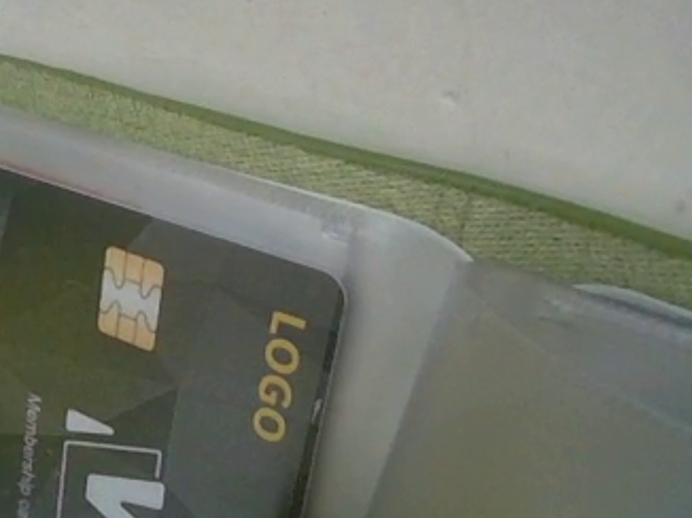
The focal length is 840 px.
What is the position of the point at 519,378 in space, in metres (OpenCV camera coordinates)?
(0.018, 0.013, 0.090)

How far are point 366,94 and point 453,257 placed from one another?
0.066 ft

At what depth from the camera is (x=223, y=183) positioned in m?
0.10

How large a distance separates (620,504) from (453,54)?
1.93 inches

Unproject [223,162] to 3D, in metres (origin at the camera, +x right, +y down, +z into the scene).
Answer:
(-0.015, -0.012, 0.101)

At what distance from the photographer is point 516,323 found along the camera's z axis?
8.9 centimetres

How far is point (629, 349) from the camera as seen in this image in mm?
85

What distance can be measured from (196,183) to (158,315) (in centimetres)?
1.8

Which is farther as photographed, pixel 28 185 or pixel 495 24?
pixel 28 185

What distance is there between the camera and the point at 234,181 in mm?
101

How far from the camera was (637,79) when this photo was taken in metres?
0.08

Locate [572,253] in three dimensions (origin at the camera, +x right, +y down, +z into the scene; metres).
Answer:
(0.022, 0.000, 0.085)

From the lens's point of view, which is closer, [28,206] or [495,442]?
[495,442]

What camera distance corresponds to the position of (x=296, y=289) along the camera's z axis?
97 mm

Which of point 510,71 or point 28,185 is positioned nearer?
point 510,71

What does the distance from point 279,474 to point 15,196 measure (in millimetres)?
54

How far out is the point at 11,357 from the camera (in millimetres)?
120

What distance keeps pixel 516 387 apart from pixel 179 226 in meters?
0.04

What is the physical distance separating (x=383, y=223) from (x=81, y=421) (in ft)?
0.18

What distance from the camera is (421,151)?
0.299 ft

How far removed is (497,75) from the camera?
86mm
